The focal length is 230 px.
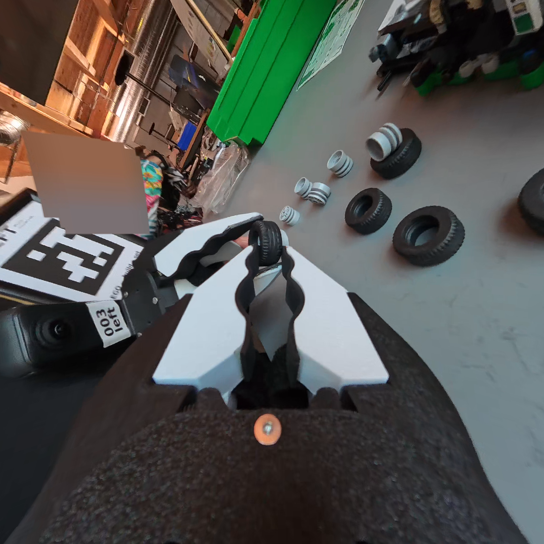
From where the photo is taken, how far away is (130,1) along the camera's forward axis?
4793 mm

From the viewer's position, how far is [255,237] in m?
0.154

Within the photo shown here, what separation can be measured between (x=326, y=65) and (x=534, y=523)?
0.464m

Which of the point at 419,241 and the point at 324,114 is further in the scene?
the point at 324,114

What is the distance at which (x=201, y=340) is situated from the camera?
7.5cm

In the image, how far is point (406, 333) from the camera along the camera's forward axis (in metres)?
0.118

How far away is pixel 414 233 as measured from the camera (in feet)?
0.419

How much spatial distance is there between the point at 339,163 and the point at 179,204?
123.3 centimetres

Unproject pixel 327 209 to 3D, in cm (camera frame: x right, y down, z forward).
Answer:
(5.1, -5.8, 21.0)

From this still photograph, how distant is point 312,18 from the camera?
0.395m

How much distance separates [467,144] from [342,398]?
0.502 ft

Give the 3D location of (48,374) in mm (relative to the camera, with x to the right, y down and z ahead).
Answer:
(-191, 87, 194)

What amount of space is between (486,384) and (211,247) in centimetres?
16.3

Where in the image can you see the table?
(412, 338)

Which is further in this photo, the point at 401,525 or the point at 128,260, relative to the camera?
the point at 128,260

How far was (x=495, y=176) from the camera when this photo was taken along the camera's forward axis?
0.363ft

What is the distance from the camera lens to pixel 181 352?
0.232 ft

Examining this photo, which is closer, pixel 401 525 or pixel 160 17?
pixel 401 525
